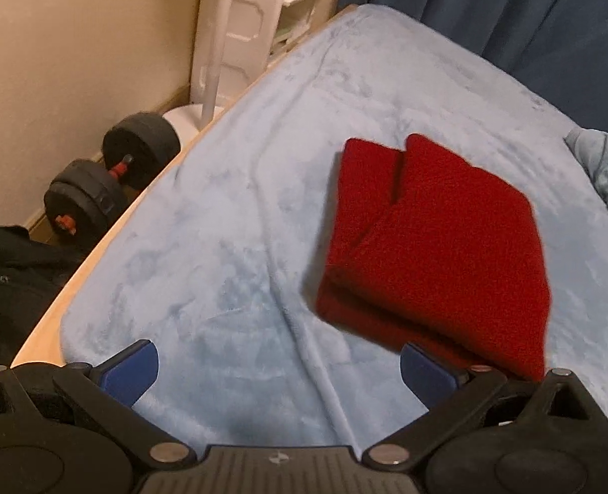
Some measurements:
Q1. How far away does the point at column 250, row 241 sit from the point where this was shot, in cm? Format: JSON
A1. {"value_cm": 36}

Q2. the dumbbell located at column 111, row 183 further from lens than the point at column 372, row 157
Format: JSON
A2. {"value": true}

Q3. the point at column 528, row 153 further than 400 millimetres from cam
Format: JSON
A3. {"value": true}

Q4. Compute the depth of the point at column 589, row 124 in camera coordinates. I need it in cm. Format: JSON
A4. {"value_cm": 117}

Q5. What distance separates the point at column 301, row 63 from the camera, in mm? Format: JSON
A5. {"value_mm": 661}

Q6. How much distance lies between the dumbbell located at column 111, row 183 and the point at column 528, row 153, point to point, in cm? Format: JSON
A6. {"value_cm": 96}

